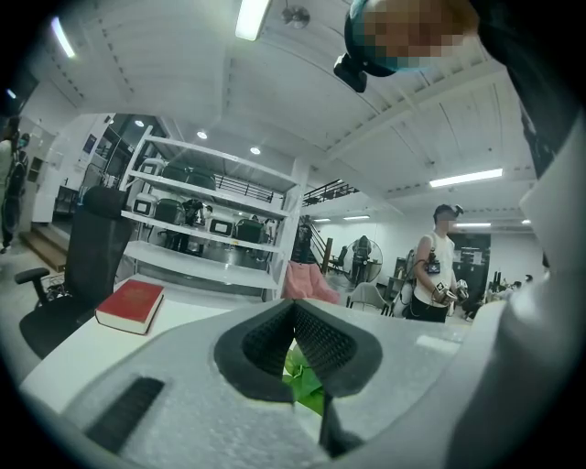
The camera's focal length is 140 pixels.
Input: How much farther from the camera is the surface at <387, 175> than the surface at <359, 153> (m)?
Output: My estimate is 0.34 m.
